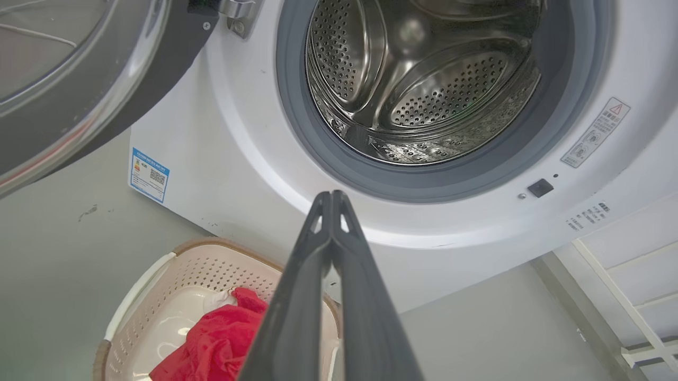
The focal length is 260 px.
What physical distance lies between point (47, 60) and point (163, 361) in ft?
1.370

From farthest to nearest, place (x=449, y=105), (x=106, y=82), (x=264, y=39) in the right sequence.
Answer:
(x=449, y=105) → (x=264, y=39) → (x=106, y=82)

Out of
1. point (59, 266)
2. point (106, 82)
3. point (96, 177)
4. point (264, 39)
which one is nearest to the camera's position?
point (106, 82)

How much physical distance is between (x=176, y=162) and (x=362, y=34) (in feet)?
1.597

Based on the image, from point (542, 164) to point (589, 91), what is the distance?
93 mm

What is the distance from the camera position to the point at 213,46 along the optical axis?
11.90 inches

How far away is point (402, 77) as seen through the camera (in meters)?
0.647

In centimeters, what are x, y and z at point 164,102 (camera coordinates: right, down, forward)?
(-23.3, -11.1, 35.1)

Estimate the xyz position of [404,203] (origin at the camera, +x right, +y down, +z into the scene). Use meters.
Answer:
(0.102, 0.029, 0.396)

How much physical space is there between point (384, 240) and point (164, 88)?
356 mm

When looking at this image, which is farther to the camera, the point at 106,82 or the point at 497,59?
the point at 497,59

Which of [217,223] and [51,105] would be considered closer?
[51,105]

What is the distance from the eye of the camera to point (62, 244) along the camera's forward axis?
40.6 centimetres

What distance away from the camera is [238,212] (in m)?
0.461

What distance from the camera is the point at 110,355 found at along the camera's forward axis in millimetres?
264

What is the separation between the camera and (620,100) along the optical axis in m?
0.252

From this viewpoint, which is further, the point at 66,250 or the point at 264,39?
the point at 66,250

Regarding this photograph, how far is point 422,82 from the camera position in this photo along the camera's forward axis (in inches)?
25.52

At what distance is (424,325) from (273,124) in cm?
66.4

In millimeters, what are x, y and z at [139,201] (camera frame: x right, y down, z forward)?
(-389, 34, 509)

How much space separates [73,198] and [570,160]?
0.761m

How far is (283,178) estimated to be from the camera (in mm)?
413

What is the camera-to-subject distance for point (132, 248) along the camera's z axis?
1.503 feet
